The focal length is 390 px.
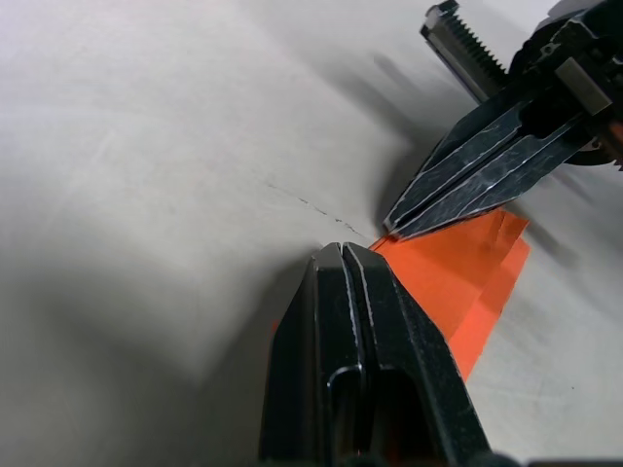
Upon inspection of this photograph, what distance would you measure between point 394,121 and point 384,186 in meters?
0.036

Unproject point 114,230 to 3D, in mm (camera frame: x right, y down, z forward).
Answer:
(-47, -1, 90)

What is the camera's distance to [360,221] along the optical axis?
11.7 cm

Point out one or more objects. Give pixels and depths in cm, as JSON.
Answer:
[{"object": "orange sheet", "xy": [471, 278], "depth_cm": 11.8}]

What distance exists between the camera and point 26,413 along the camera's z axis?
6.8 centimetres

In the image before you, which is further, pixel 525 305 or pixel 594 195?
pixel 594 195

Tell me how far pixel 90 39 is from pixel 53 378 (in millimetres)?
99

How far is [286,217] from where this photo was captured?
0.359 ft

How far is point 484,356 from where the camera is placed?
107mm

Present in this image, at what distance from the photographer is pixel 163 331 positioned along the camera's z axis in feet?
0.271

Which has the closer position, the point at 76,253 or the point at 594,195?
the point at 76,253

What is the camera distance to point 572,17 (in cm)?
11.4

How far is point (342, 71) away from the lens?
0.499 ft

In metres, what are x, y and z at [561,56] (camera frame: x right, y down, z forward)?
(0.076, -0.054, 0.116)

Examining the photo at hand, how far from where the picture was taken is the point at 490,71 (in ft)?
0.435

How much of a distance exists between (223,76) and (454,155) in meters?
0.079

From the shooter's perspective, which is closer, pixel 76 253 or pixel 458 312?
pixel 76 253

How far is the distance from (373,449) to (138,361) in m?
0.049
